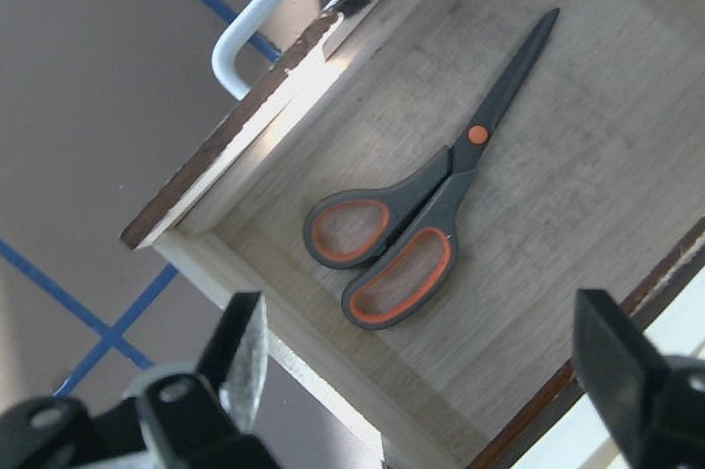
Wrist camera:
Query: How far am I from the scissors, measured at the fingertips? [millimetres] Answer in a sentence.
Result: The gap from the gripper tips to the scissors is around 171 mm.
